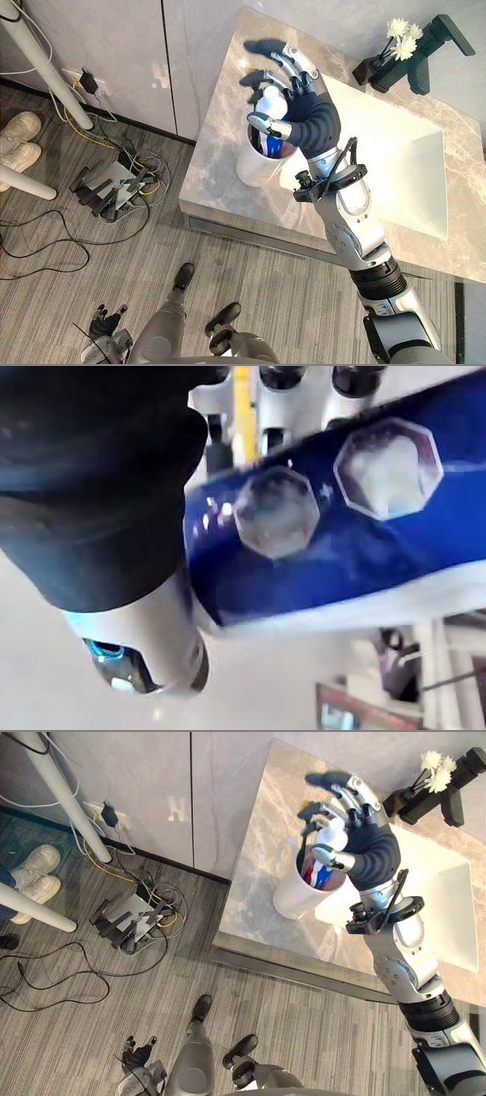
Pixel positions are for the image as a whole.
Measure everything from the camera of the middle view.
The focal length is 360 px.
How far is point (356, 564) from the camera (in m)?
0.094
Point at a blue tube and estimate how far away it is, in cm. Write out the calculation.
Position in the image: (429, 492)
Endpoints: (405, 396), (468, 563)
Size in the image = √((468 − 405)² + (563 − 396)²) = 178 px
Real size ≈ 4.5 cm
Distance from the camera = focal length × real size / size in the image = 360 × 4.5 / 178 = 9.1 cm
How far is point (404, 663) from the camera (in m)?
0.756
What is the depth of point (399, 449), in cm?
9.2
